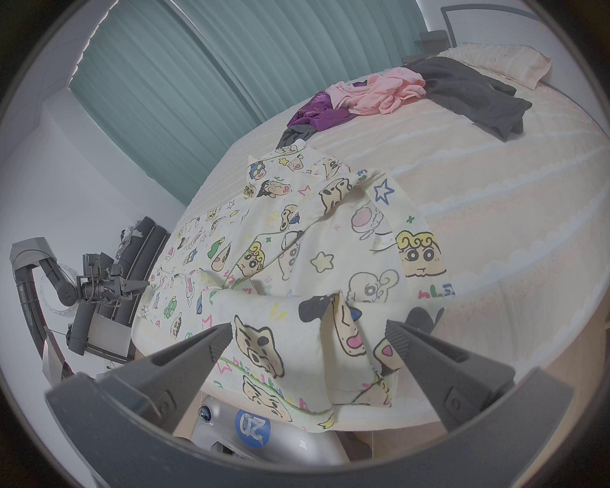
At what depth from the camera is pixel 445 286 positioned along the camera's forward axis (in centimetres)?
8.4

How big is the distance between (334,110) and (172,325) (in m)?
0.56

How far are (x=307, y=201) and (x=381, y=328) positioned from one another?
0.16m

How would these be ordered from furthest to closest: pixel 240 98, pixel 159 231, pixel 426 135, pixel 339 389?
pixel 159 231 → pixel 240 98 → pixel 426 135 → pixel 339 389

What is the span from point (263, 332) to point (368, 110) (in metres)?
0.46

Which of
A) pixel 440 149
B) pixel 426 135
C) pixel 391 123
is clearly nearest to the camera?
pixel 440 149

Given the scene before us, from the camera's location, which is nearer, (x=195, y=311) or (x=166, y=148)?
(x=195, y=311)

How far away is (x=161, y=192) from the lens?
5.339 feet

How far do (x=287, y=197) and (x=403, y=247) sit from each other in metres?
0.18

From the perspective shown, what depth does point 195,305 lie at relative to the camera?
0.632 feet

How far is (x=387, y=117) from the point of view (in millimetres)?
272

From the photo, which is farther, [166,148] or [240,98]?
[166,148]

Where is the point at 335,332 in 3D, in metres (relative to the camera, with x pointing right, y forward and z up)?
(0.017, 0.082, -0.048)

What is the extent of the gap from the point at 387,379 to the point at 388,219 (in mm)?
131

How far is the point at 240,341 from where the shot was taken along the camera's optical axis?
0.11 meters

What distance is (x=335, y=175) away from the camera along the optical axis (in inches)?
7.66

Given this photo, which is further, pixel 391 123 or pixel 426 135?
pixel 391 123

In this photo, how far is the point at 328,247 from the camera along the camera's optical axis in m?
0.16

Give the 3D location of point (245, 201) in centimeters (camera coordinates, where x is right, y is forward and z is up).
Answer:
(-12.4, 32.6, 8.8)

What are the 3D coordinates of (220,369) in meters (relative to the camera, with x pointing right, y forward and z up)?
(-0.078, 0.120, -0.117)

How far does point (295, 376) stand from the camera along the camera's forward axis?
77mm

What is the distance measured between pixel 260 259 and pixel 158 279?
1.223ft

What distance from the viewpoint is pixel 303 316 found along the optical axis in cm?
8.2
